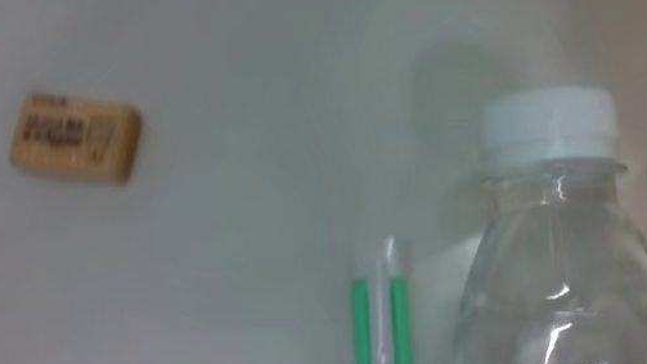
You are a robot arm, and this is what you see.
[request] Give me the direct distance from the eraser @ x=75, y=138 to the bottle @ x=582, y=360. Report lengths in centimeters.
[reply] 15.3 centimetres or so.
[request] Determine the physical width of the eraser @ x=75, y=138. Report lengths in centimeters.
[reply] Approximately 2.3 centimetres.
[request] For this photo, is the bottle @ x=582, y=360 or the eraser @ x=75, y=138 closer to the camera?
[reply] Going with the bottle.
